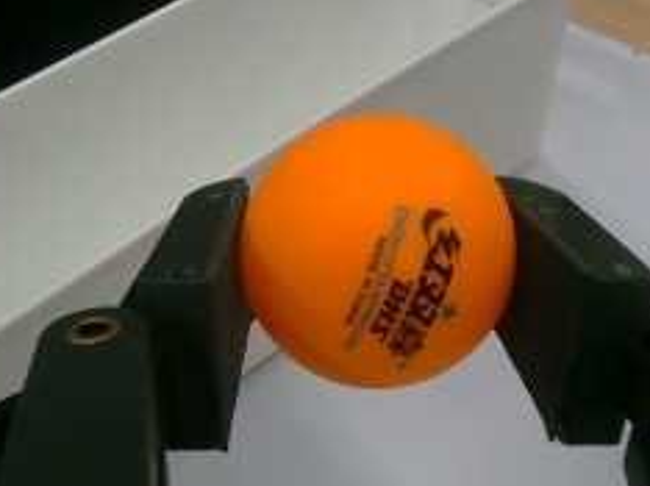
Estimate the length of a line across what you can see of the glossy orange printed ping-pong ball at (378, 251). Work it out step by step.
True span ≈ 4.0 cm
Opposite edges: (243, 251), (512, 251)
Span in the image = 512 − 243 = 269 px
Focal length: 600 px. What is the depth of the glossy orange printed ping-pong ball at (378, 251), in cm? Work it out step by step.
Depth = focal length × true span ÷ span in the image = 600 × 4.0 ÷ 269 = 8.9 cm
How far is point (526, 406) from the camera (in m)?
0.203
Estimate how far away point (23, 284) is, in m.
0.243
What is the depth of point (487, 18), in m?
0.184
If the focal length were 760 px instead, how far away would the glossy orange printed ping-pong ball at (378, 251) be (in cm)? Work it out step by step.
Depth = focal length × true span ÷ span in the image = 760 × 4.0 ÷ 269 = 11.3 cm
